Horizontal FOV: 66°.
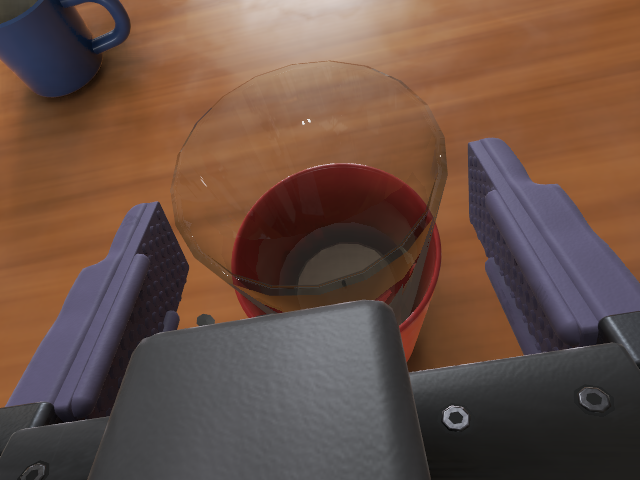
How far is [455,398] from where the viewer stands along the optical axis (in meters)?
0.068

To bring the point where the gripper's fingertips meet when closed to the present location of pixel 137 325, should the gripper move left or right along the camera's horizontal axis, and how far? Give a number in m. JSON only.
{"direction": "left", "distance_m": 0.046}

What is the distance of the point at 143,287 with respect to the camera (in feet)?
0.439

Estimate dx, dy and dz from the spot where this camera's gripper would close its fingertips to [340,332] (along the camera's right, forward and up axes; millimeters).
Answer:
(3, -105, -20)

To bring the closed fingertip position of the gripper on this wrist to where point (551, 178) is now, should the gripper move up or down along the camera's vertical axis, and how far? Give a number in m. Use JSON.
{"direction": "up", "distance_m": 0.025}

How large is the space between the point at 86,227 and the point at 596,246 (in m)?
0.304

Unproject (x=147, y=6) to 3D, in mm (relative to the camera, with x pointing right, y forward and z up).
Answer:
(-145, 416, 196)

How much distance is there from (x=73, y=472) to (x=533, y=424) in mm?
64

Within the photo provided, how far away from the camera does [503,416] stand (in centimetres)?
6.5

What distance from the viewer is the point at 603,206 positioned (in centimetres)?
26.9

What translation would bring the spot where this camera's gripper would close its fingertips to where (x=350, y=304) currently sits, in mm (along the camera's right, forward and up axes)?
(4, -102, -17)

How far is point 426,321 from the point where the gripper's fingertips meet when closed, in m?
0.125

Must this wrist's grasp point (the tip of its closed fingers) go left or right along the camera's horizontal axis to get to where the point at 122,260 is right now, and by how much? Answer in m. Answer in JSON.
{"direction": "left", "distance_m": 0.052}

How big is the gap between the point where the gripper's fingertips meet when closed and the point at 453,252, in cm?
13.6

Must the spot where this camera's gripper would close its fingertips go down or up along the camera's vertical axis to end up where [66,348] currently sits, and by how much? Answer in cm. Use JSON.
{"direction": "down", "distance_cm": 3.3}

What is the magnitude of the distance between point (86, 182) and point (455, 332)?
0.854 ft

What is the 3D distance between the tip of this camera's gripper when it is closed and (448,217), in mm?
144

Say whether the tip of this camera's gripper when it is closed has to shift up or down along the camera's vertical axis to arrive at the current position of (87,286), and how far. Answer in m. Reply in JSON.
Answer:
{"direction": "down", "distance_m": 0.021}

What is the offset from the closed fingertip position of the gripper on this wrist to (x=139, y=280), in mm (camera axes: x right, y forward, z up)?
(-45, -32, -20)

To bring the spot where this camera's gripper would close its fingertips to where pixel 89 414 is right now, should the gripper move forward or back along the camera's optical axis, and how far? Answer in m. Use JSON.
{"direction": "back", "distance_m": 0.060}
